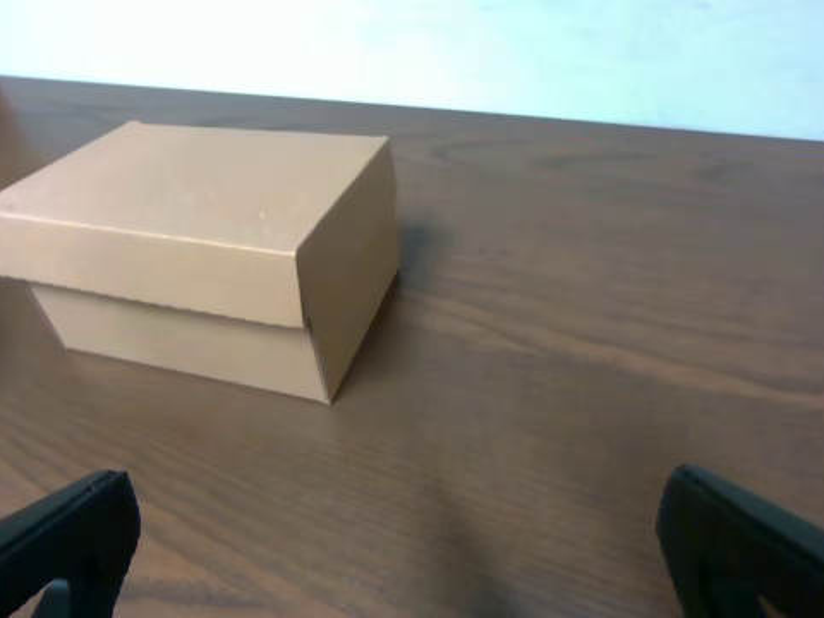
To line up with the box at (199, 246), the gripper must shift left.
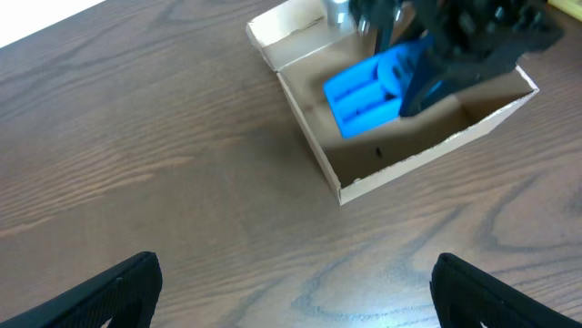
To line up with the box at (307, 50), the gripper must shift right.
